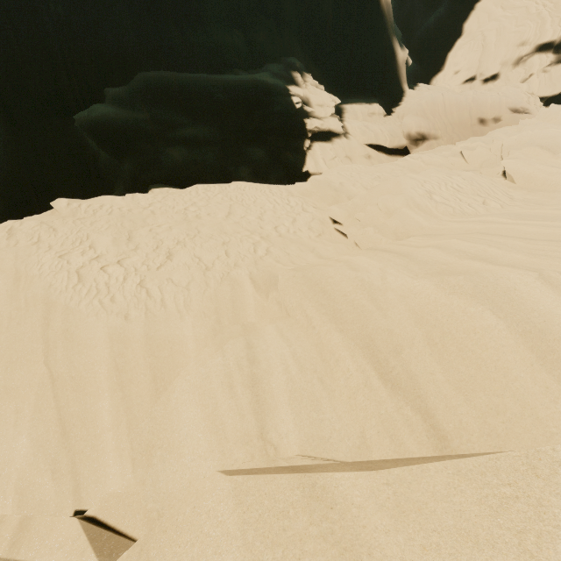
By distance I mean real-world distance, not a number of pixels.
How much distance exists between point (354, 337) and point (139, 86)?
20678 mm

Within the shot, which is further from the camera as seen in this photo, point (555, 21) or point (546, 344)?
point (555, 21)

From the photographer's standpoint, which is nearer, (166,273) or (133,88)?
(166,273)

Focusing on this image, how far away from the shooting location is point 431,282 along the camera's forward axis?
3865 mm

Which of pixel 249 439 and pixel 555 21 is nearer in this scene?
pixel 249 439

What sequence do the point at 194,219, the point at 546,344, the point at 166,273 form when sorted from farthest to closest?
the point at 194,219
the point at 166,273
the point at 546,344

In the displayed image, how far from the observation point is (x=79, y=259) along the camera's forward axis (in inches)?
281

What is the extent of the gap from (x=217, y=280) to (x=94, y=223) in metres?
5.26

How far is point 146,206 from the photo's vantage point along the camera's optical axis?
35.9 ft

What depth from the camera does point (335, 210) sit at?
10344 millimetres

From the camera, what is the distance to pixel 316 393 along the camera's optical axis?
356 cm

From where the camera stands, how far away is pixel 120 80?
58.4 feet

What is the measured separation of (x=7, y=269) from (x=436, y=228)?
1066 centimetres

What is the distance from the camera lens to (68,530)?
3.09 meters

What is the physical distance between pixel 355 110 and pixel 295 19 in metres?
8.76

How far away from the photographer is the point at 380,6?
24.9 metres

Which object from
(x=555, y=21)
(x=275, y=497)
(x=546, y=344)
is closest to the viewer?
(x=275, y=497)

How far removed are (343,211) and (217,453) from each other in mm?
8837

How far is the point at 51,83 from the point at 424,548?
78.7 feet

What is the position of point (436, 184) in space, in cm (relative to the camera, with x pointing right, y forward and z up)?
(500, 896, 307)

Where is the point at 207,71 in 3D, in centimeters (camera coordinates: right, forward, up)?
(-510, 1956, 1458)

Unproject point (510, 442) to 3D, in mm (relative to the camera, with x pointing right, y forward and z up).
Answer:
(2326, 2836, -1635)

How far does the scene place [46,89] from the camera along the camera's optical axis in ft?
52.5
